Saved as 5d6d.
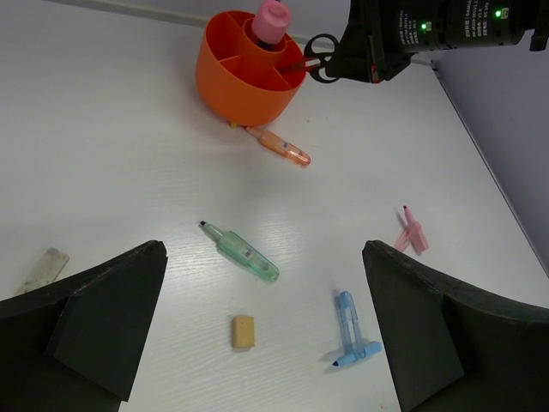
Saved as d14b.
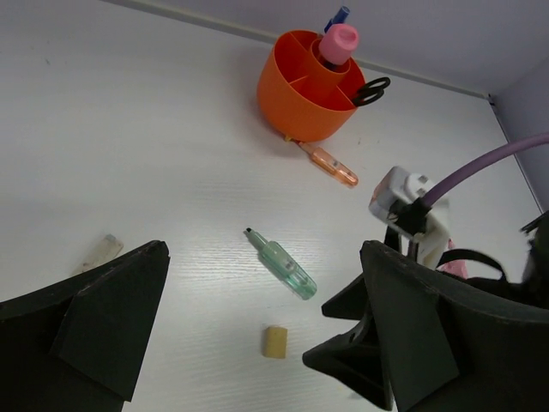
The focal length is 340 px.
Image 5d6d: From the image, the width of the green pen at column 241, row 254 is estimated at 0.03 meters.
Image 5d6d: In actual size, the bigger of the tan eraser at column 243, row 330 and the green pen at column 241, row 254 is the green pen.
